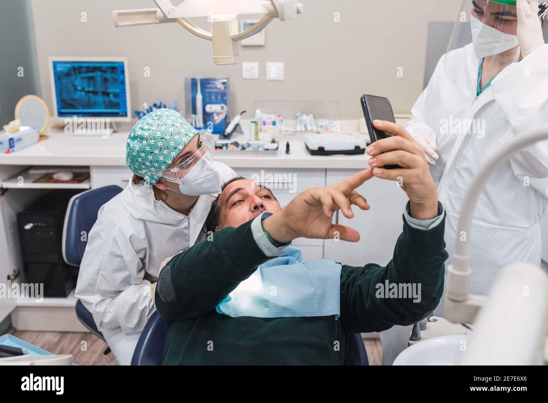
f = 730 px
the computer monitor z distance from camera ... 3.16 m
which farther the blue patient bib or the computer tower ... The computer tower
nearer to lens (the spot at pixel x=401, y=66 / the black smartphone) ... The black smartphone
deeper object, the spot at pixel x=86, y=159 vs the spot at pixel x=356, y=58 ... The spot at pixel x=356, y=58
